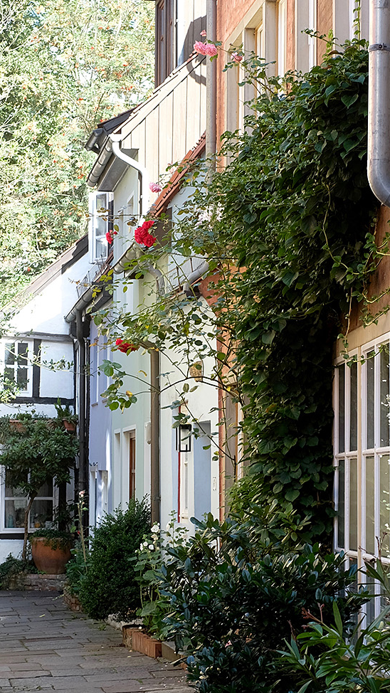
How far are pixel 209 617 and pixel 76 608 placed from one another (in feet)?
43.0

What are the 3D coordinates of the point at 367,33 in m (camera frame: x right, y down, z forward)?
(0.91, -1.65, 6.55)

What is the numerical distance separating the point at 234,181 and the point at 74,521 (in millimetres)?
18295

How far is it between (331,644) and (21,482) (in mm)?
22578

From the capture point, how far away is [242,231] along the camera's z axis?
26.0 ft

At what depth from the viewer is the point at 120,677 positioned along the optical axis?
1142 centimetres

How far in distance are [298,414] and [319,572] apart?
1807mm

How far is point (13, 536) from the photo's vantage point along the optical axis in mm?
27287

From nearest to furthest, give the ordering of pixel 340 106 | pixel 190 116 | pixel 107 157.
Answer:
pixel 340 106 < pixel 190 116 < pixel 107 157

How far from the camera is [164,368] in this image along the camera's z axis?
16153mm

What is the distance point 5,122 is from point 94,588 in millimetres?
10420

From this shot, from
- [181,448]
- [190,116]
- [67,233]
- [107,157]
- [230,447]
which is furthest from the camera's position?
[67,233]

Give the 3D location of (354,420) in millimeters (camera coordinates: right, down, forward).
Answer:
(975, 452, 7490)

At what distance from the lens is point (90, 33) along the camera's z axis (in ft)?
107

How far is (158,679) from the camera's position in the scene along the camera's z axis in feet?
36.8

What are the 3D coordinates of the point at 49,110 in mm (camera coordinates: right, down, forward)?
(-3175, -5143, 27080)

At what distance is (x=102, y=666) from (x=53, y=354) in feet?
57.7

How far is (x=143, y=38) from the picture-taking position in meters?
32.6

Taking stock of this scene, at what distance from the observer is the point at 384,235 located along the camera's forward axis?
21.4 feet

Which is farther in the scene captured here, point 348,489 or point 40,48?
point 40,48

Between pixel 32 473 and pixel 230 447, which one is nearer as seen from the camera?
pixel 230 447

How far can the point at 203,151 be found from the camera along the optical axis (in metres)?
12.8

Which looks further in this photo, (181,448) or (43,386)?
(43,386)
